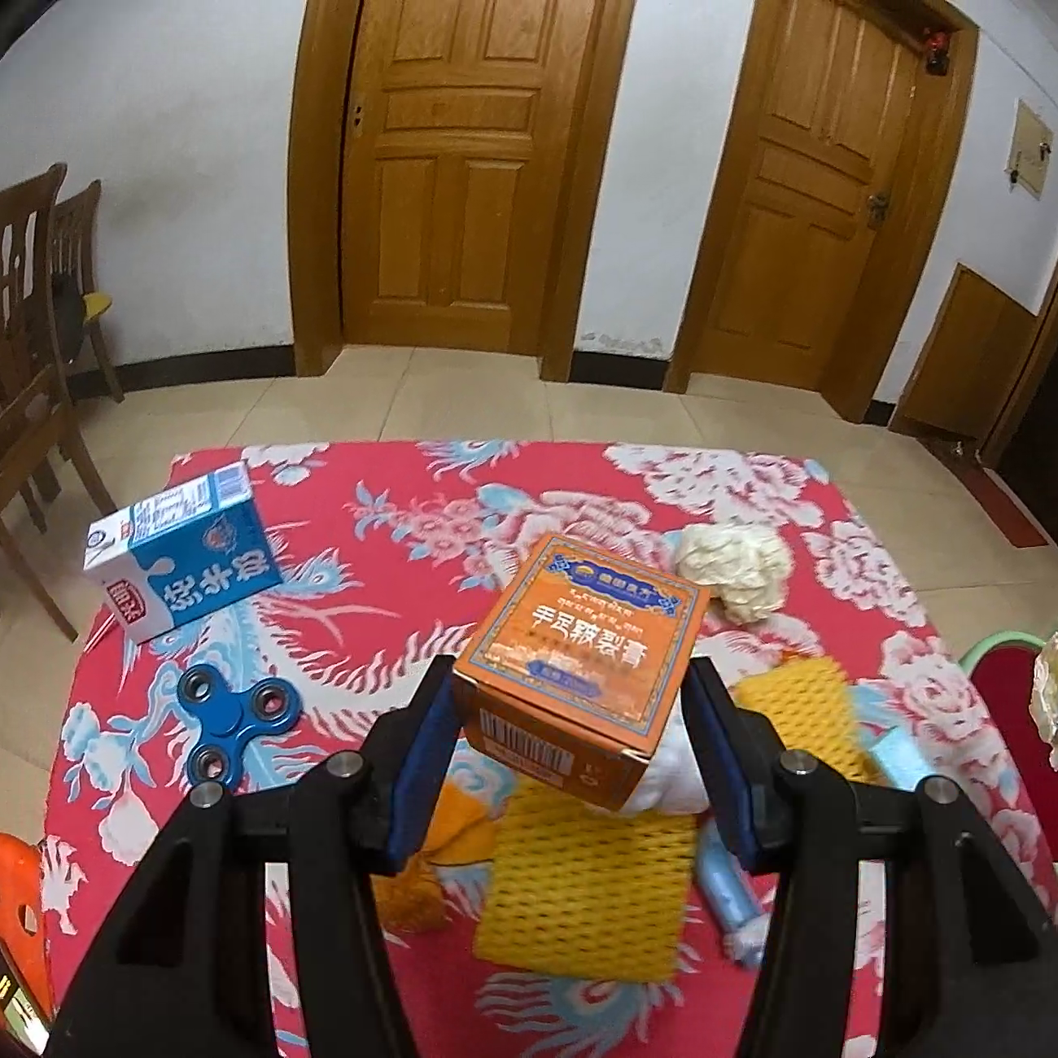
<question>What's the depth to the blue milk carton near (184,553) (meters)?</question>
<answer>0.197</answer>
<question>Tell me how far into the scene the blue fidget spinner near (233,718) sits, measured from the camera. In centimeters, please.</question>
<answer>17.9</answer>
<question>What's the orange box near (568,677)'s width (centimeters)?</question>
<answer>4.3</answer>
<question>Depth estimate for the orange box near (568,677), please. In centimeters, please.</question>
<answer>9.9</answer>
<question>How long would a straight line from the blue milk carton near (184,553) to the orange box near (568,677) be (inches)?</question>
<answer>8.8</answer>
